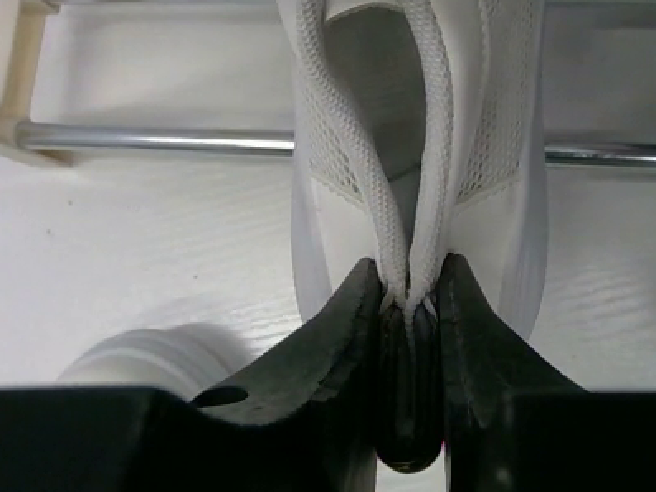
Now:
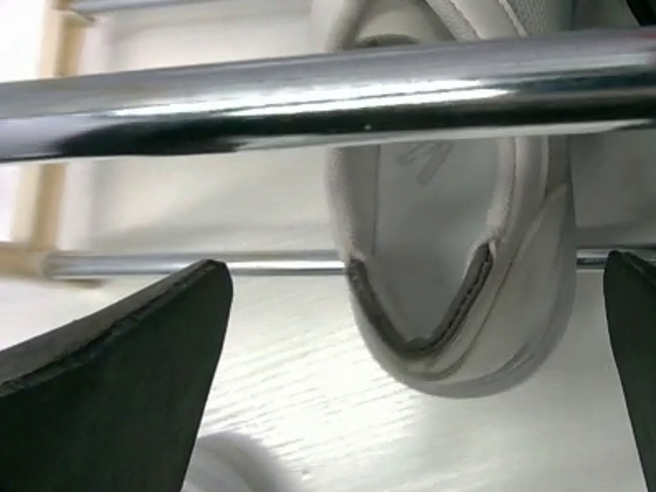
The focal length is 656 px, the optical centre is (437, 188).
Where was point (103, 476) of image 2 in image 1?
on the gripper
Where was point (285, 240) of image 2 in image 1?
[278, 127]
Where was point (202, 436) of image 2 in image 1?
[179, 325]
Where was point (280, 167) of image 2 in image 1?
[277, 51]
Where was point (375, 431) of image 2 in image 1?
hidden
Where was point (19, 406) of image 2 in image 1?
on the gripper
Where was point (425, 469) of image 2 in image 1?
hidden
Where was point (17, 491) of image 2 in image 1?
on the gripper
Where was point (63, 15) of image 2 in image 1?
out of view
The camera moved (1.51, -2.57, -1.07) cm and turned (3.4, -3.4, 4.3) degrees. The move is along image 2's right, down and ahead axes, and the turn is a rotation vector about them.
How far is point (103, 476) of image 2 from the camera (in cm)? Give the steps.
Match in image 1: it moves with the camera, so can't triangulate
Estimated depth ≈ 9.3 cm
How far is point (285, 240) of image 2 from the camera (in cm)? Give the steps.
Match in image 1: (278, 127)
Lens distortion: small
Corrected for the turn = (278, 127) rotated by (-3.4, 3.4, -4.3) degrees = (316, 177)
Parallax in y = 177 − 240 = -63 px
Pixels from centre = 177 − 188 = -11 px
Depth = (focal length × move down − pixels from centre × move ahead) / parallax = (656 × (-2.57) − (-11) × (-1.07)) / (-63) = (-1685.92 − 11.77) / (-63) = -1697.69 / (-63) = 26.9 cm
